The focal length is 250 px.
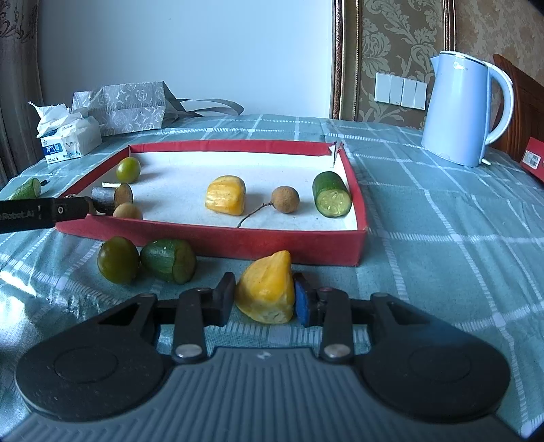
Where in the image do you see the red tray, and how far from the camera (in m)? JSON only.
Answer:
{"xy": [217, 239], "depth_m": 0.180}

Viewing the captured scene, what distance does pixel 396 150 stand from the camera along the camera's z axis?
16.46 inches

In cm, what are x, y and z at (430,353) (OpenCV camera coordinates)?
(4.3, 3.5, 4.7)

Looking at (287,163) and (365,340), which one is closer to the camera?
(365,340)

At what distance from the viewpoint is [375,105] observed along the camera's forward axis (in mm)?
649

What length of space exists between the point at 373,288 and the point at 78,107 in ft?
2.402

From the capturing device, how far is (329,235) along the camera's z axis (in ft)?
0.556

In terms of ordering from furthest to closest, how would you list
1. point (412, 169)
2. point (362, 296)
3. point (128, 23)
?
1. point (128, 23)
2. point (412, 169)
3. point (362, 296)

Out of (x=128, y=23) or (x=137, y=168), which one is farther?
(x=128, y=23)

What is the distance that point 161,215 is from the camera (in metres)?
0.246

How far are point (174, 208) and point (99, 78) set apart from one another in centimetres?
90.4

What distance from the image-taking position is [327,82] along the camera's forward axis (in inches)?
26.82

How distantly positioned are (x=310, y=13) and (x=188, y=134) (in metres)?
0.535

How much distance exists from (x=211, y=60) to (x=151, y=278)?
74.9 centimetres

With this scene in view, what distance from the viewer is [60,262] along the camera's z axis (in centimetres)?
18.3

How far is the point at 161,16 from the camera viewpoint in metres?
0.603

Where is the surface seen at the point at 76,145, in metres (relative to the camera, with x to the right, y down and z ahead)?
(-0.401, -0.153, 0.422)

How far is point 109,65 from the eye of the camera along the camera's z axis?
705 mm
